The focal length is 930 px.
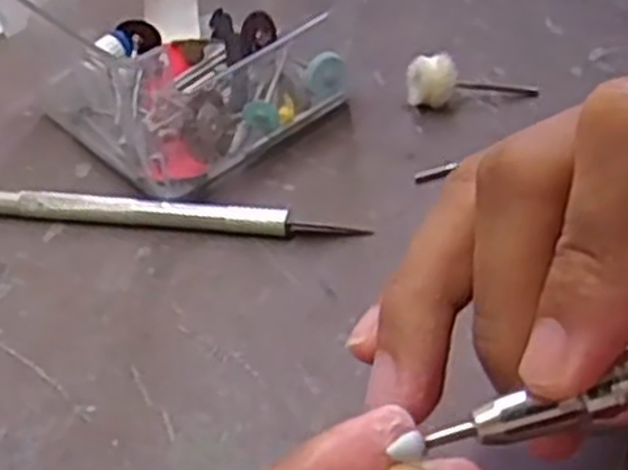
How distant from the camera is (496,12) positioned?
14.41 inches

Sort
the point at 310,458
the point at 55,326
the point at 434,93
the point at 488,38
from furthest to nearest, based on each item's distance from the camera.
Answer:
the point at 488,38 > the point at 434,93 > the point at 55,326 > the point at 310,458

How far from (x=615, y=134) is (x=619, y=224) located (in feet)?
0.044

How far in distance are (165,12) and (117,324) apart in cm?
14.5

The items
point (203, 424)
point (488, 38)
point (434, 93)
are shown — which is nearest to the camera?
point (203, 424)

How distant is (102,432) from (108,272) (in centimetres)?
5.8

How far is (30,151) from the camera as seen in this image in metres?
0.322

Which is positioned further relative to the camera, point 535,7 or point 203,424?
point 535,7

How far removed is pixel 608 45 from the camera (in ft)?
1.128

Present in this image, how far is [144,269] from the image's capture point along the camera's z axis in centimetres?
27.9

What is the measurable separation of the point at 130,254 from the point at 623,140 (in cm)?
17.8

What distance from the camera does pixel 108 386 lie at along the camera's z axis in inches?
9.74

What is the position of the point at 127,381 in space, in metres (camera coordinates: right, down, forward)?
(-0.050, 0.040, 0.248)

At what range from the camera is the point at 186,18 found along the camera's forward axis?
0.359 m

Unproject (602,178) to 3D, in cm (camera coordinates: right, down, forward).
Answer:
(4.3, -0.8, 14.2)

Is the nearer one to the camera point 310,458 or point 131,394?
point 310,458

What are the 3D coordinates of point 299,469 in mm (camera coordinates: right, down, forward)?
(-2, 38, 149)

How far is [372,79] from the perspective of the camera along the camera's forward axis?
1.121 ft

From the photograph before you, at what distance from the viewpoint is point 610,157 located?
0.462ft

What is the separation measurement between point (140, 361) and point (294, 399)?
45 millimetres

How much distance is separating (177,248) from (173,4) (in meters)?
0.118

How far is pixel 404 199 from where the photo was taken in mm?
292

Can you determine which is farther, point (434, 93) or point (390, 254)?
point (434, 93)
